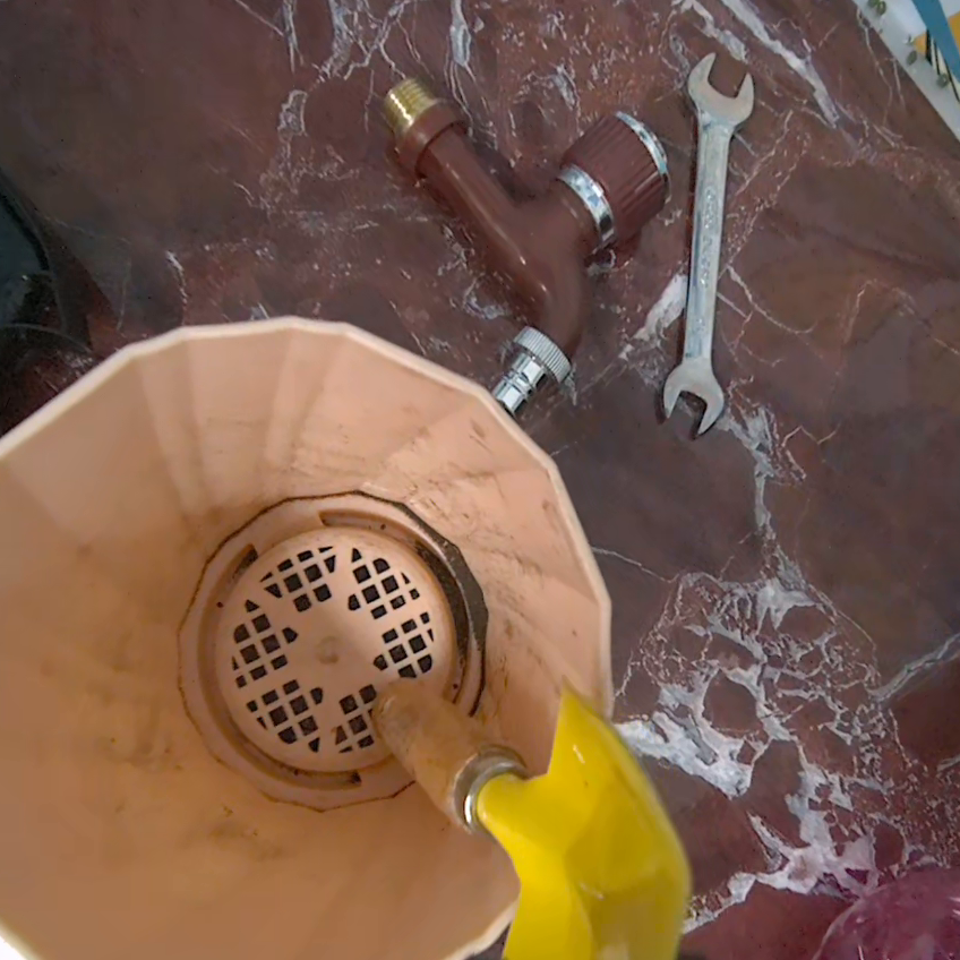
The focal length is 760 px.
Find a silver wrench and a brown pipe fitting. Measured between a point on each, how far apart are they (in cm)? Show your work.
Silver wrench: at (726, 110), depth ≈ 31.8 cm
Brown pipe fitting: at (545, 233), depth ≈ 28.0 cm
Offset across the image ≈ 9.7 cm
Depth offset = 31.8 - 28.0 = 3.8 cm
Straight-line distance = √(offset across the image² + depth offset²) = √(9.7² + 3.8²) = 10.4 cm
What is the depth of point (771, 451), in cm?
31.9
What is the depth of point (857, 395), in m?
0.330
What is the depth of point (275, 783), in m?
0.258
